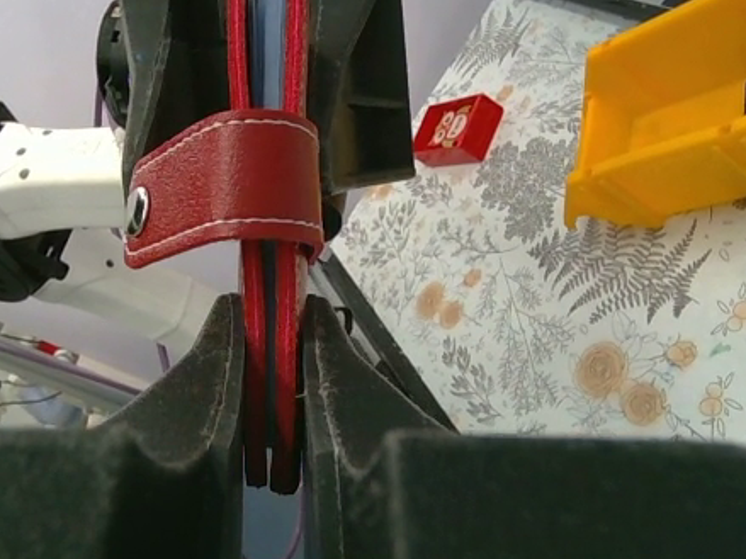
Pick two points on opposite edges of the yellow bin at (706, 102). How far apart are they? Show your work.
True span ≈ 13.1 cm
Edge pixels: (674, 8), (714, 203)
Apparent span = sqrt((714 - 674)^2 + (203 - 8)^2) = 199 px
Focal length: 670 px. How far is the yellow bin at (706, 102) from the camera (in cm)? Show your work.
Distance from the camera = focal length * true span / apparent span = 670 * 13.1 / 199 = 44.1 cm
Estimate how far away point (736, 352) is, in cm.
38.3
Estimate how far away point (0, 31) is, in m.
0.760
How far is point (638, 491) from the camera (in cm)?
3.1
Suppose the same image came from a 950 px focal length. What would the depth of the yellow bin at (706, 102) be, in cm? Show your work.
Distance from the camera = focal length * true span / apparent span = 950 * 13.1 / 199 = 62.5 cm
